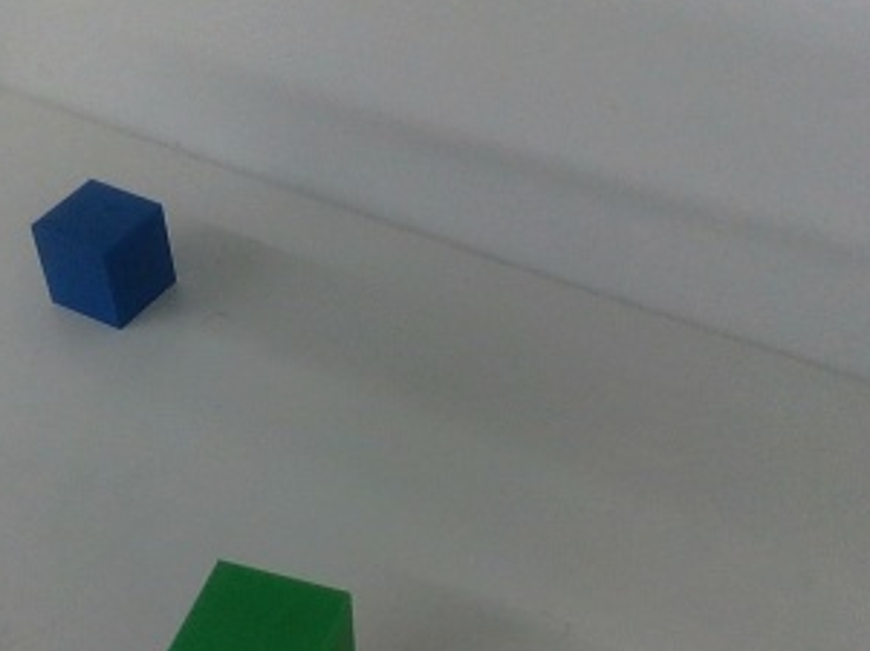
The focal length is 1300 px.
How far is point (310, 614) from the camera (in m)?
0.43
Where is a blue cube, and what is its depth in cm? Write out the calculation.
Location: (99, 235)
Edges: (52, 298), (159, 205)
Apparent size = sqrt((159 - 52)^2 + (298 - 205)^2) = 142 px
Physical size: about 8.0 cm
Depth = focal length * physical size / apparent size = 1300 * 8.0 / 142 = 73.2 cm
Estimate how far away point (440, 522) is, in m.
0.59
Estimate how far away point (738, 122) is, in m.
0.60
